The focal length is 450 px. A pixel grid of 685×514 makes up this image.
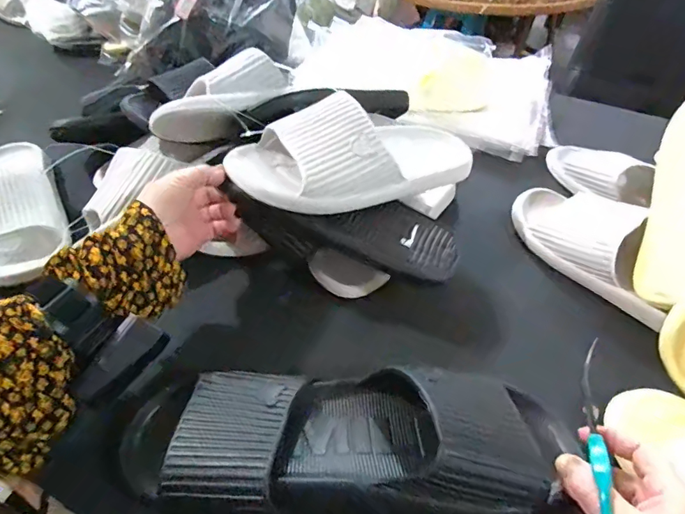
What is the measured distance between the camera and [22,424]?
0.965ft

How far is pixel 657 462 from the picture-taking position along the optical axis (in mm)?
307

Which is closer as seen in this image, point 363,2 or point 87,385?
point 87,385

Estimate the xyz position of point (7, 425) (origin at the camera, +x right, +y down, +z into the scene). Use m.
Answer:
(-0.215, 0.108, 0.285)

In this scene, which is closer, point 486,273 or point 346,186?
point 346,186

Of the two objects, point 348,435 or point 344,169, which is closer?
point 348,435

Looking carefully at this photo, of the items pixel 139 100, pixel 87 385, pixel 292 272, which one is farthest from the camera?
pixel 139 100

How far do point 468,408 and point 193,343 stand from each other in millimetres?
265

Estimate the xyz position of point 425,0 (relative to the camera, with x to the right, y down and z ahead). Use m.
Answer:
(0.459, -1.420, 2.497)

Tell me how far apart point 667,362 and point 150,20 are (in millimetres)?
793

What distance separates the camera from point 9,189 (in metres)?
0.50

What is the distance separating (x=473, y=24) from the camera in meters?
2.54

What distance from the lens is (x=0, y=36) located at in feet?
3.34

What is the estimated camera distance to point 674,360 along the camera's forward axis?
1.377 feet

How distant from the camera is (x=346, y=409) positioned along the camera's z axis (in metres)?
0.36

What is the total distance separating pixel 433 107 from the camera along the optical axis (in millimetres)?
759

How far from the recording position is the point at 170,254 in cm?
36.9

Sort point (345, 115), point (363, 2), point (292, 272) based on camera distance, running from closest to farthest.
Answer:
point (345, 115) < point (292, 272) < point (363, 2)

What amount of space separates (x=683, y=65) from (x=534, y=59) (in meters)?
0.51

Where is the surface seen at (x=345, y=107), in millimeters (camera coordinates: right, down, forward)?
(3, -150, 449)

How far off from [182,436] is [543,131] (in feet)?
2.33

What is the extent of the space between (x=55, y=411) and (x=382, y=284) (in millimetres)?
316

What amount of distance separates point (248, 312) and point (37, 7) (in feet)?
2.97
